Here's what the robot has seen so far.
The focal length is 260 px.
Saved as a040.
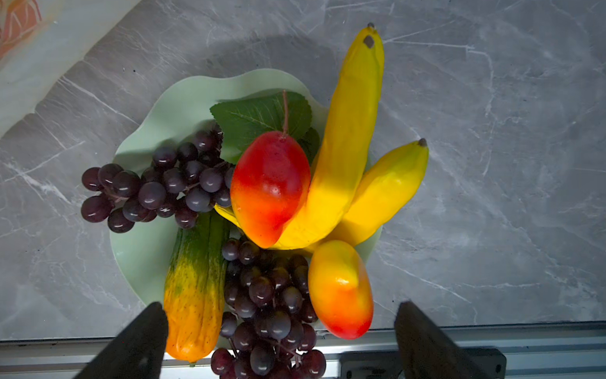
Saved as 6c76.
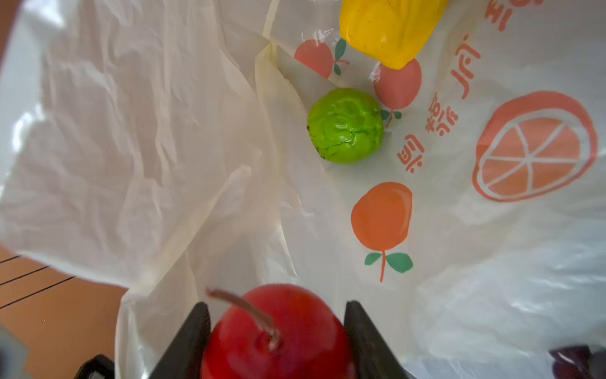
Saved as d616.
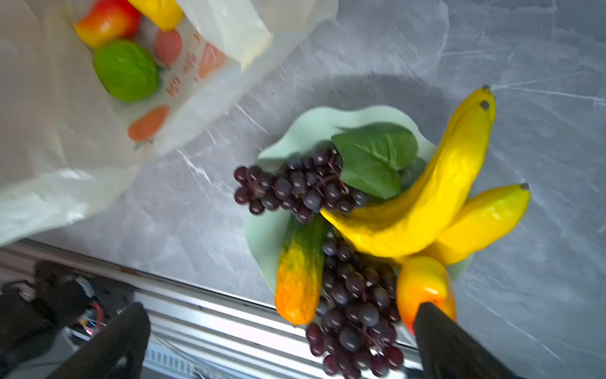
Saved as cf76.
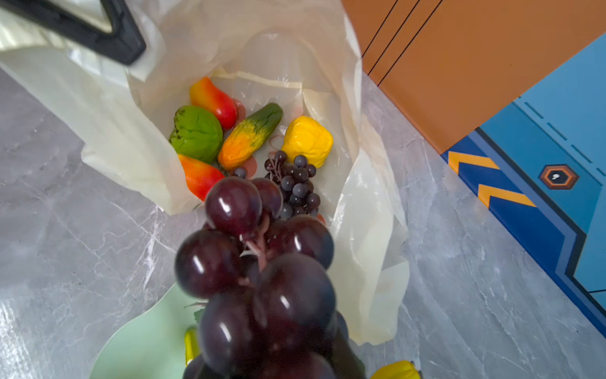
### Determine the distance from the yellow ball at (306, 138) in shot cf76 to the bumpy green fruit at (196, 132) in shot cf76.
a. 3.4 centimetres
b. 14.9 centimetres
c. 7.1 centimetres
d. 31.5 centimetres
b

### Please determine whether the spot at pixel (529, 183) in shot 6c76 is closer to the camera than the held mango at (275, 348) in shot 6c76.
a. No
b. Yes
a

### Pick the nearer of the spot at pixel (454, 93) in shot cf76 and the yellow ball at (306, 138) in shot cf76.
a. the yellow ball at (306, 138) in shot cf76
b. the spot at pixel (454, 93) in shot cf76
a

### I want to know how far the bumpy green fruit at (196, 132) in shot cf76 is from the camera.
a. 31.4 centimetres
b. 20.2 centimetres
a

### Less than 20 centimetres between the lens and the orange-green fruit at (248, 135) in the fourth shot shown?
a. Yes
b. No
b

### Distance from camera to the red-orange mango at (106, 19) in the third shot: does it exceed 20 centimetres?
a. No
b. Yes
b

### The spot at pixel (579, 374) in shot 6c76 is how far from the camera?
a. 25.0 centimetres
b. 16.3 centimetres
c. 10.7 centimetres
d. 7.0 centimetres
b

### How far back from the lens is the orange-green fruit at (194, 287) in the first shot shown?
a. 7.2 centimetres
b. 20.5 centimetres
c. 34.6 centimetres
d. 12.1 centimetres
b

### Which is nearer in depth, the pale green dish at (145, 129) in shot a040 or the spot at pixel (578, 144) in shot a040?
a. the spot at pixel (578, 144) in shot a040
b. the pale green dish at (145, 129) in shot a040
b

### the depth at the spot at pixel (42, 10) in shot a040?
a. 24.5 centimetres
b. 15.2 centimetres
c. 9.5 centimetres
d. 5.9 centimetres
b

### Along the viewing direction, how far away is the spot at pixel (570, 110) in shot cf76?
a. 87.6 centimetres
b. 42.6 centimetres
b

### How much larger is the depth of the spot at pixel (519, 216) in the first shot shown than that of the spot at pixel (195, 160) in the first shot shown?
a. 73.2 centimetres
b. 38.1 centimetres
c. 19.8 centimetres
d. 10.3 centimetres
d

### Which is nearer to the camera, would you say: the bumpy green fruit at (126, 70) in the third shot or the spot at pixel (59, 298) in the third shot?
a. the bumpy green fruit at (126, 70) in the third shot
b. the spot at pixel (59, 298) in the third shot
a

